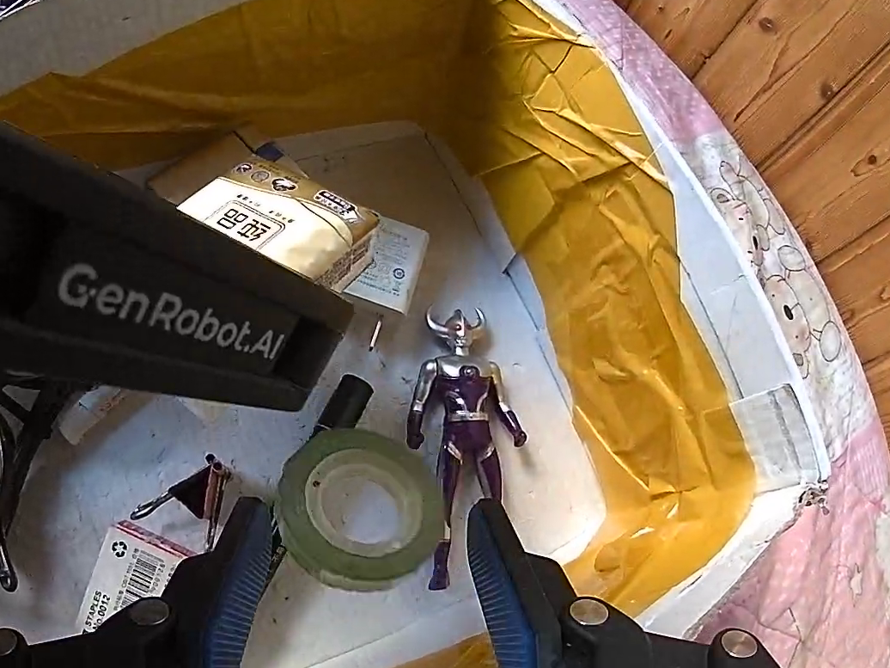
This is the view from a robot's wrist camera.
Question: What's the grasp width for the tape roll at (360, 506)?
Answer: 3.9 centimeters.

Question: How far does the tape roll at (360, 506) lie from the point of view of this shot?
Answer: 12.1 centimeters.

